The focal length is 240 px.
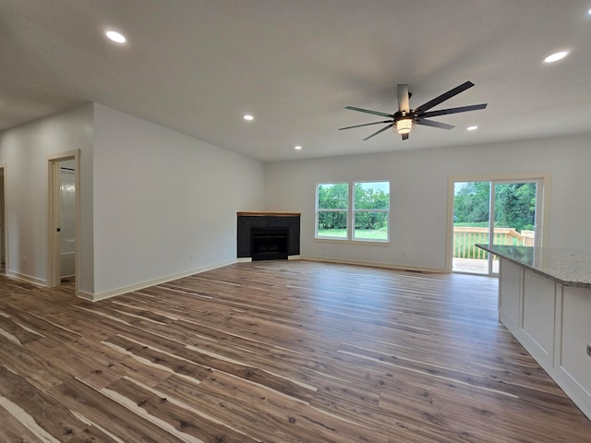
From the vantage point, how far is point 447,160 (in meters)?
5.31

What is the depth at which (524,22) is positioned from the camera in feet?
5.90

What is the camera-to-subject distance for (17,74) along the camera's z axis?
2.59 m

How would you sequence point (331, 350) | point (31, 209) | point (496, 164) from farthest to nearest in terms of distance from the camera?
1. point (496, 164)
2. point (31, 209)
3. point (331, 350)

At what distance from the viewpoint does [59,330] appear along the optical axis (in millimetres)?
2533

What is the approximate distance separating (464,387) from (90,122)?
506 centimetres

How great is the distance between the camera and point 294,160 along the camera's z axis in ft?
22.3

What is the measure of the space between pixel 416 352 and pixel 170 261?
4.11 m

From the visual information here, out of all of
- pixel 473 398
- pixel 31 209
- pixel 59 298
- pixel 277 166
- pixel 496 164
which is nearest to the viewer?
pixel 473 398

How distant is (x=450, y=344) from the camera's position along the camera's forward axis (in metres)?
2.34

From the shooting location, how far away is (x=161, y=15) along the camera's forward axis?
1785mm

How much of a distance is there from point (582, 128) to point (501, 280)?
3456mm

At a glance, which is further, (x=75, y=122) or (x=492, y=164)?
(x=492, y=164)

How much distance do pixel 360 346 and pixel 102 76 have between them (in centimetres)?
387

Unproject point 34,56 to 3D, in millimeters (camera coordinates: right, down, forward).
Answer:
(-2463, -1557, 2287)

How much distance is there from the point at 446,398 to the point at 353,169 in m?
5.22

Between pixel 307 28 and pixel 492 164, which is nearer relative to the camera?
pixel 307 28

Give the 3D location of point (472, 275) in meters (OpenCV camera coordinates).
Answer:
(3.68, 1.12, 5.04)

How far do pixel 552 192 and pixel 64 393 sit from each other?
7275 mm

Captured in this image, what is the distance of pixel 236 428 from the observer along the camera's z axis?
1.41m

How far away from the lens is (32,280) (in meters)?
4.15

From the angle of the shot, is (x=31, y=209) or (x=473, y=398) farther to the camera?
(x=31, y=209)

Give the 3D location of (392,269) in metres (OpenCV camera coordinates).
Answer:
(2.27, 1.11, 5.65)
